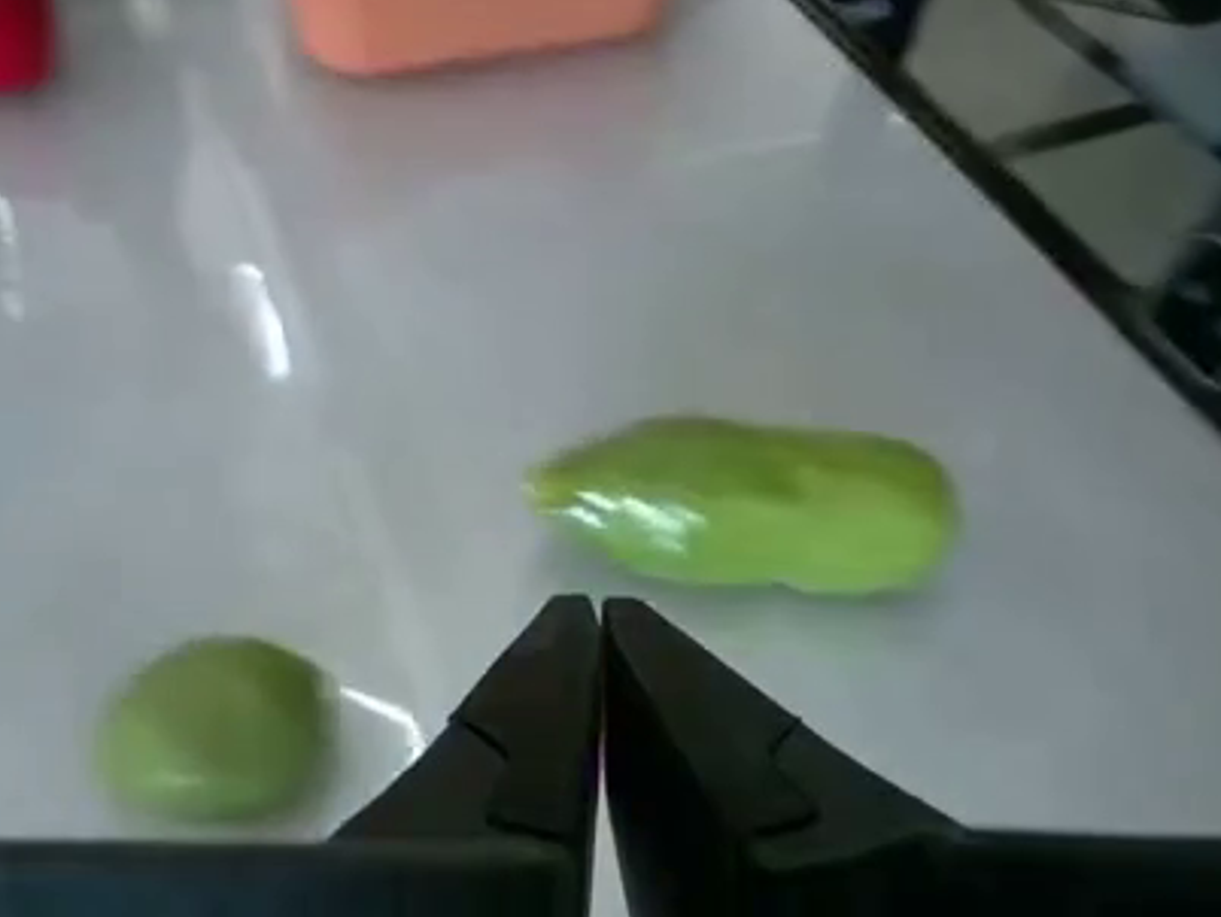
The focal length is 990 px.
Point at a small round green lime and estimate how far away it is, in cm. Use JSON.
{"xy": [217, 721], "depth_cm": 23.8}
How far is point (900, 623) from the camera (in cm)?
30.4
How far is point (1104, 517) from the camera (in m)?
0.330
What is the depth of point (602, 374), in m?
0.358
